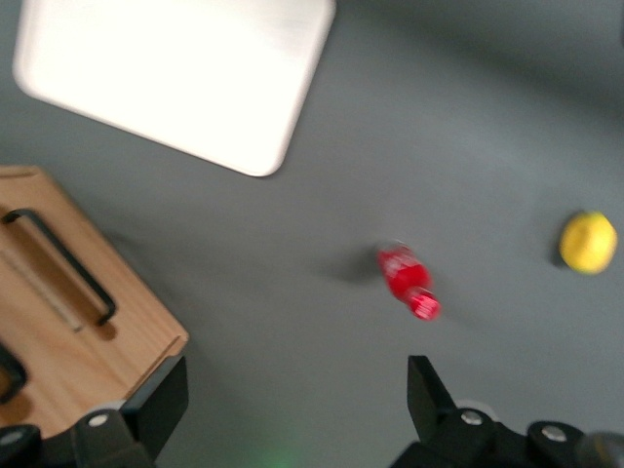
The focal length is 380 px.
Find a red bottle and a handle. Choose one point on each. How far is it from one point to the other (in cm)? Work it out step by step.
Red bottle: pixel (408, 278), depth ≈ 43.8 cm
Handle: pixel (14, 214), depth ≈ 43.8 cm
Difference in the image plane ≈ 46.9 cm
Depth difference = 43.8 - 43.8 = 0.0 cm
Straight-line distance = √(difference in the image plane² + depth difference²) = √(46.9² + 0.0²) = 46.9 cm
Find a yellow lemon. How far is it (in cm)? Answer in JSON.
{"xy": [588, 243], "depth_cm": 51.6}
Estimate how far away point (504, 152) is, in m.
0.536
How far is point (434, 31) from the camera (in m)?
0.503
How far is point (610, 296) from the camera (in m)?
0.581
